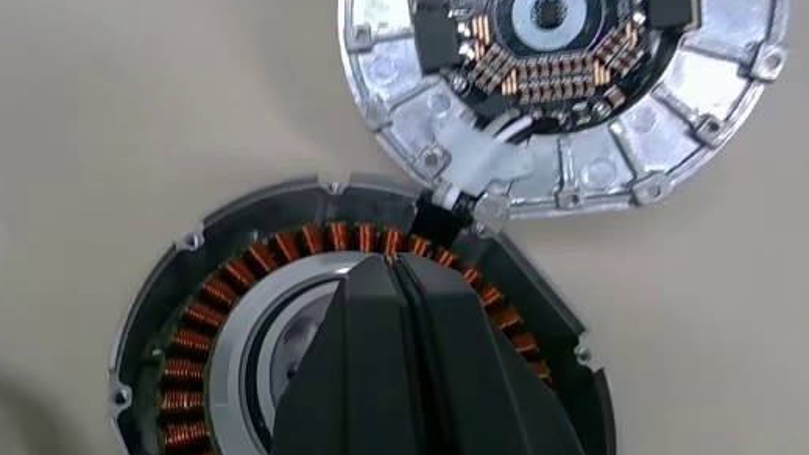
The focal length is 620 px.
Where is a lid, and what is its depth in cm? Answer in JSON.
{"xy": [561, 39], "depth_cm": 13.2}
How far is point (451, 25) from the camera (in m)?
0.135
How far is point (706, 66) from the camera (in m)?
0.126
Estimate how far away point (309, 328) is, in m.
0.119
